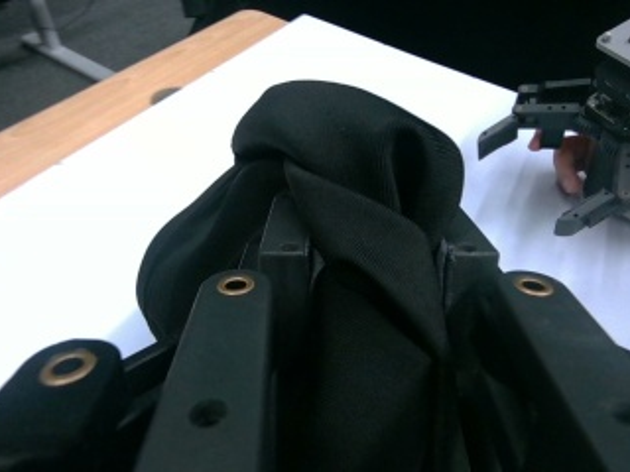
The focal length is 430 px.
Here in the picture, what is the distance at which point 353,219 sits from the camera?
0.09m

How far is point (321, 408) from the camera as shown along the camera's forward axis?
0.08 metres

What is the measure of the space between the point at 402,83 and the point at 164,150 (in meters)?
0.29

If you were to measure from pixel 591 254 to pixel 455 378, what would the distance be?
0.36 meters

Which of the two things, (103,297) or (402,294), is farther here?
(103,297)

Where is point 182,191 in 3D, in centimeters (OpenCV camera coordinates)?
(-11.2, -3.8, 36.6)

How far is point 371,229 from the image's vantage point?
0.09 metres

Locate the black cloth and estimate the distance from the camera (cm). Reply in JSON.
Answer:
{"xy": [355, 166], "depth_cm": 9.4}

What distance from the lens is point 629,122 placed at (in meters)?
0.30

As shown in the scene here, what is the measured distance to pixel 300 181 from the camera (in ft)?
0.31

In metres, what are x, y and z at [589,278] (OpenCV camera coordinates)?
(0.230, 0.035, 0.348)

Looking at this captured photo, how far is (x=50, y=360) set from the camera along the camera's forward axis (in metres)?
0.06

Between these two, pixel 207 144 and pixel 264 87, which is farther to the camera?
pixel 264 87

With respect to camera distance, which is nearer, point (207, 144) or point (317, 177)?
point (317, 177)

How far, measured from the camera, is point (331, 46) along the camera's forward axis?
55.8cm

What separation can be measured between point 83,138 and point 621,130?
0.47 meters

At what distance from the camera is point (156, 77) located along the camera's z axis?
1.647ft
